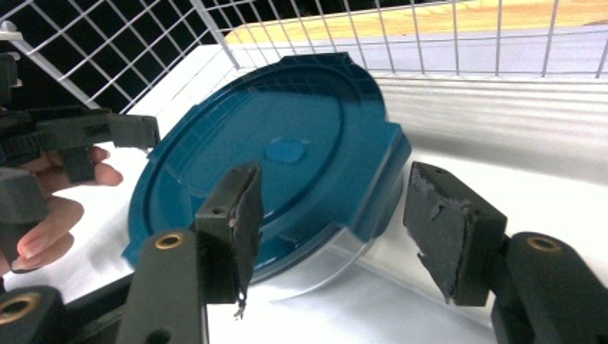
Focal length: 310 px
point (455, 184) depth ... 8.2 centimeters
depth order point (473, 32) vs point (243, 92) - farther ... Point (473, 32)
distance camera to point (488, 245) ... 6.7 centimeters
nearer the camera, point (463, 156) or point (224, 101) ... Point (463, 156)
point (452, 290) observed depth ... 7.3 centimeters
